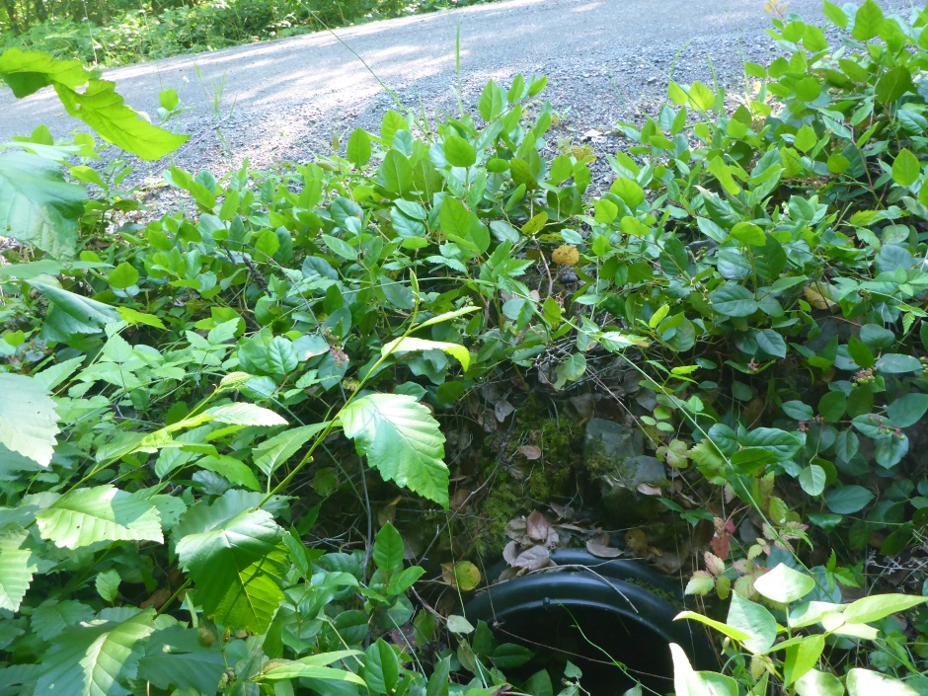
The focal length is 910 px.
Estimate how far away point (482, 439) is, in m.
1.48
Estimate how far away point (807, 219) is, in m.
1.40
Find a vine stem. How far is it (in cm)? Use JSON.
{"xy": [344, 406], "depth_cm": 109.7}
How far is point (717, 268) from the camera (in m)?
1.45
